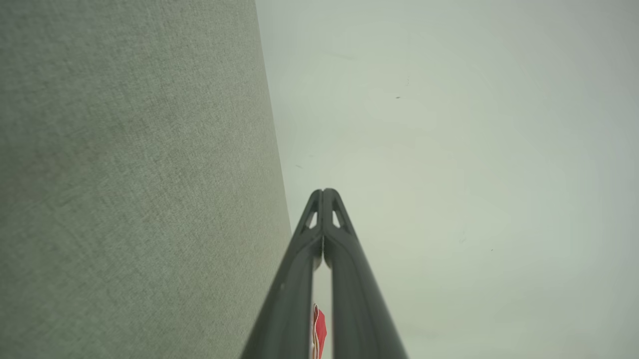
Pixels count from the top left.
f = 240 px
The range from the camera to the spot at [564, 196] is 46.6 centimeters.
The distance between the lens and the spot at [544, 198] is 47.0 centimeters.
